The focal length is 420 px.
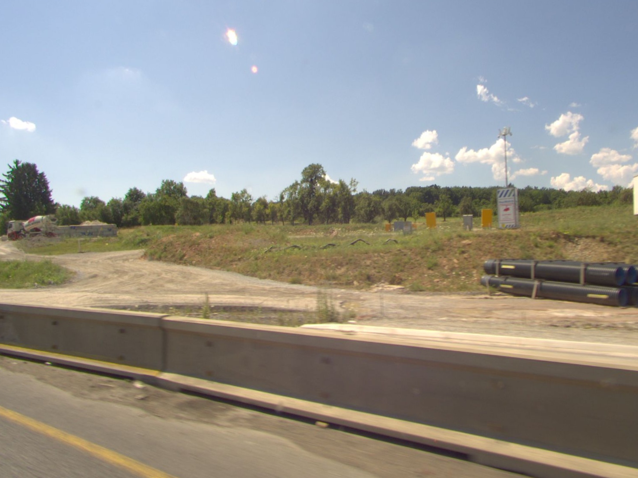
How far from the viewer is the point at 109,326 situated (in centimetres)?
563

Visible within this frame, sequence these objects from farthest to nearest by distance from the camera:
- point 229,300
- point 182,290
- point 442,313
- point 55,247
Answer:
point 55,247, point 182,290, point 229,300, point 442,313

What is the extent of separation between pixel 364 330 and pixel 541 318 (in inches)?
274

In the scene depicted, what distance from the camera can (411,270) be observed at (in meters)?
23.1

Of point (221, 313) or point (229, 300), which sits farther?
point (229, 300)

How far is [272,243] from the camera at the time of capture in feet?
105

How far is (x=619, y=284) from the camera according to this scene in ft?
48.0

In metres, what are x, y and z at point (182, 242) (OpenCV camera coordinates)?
(-10.66, 0.27, 33.81)

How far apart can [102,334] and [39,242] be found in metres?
60.1

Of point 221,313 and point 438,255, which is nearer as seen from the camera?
point 221,313

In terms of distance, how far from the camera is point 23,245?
163 ft

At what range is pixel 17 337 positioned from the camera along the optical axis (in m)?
6.84

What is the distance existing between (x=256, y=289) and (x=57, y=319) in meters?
14.4

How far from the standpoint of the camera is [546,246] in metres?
23.0

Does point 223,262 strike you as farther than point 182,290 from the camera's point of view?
Yes

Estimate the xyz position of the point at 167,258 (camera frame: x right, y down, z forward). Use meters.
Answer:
(-11.40, 1.42, 32.64)

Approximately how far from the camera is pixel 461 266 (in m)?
22.6

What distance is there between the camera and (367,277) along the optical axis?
23024mm

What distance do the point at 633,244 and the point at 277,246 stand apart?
72.2 ft

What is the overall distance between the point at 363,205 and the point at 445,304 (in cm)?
6386

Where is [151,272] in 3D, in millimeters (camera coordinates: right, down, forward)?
(-10466, 2061, 27197)

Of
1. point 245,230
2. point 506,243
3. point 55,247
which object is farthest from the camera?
point 55,247

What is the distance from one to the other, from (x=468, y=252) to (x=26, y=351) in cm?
2131
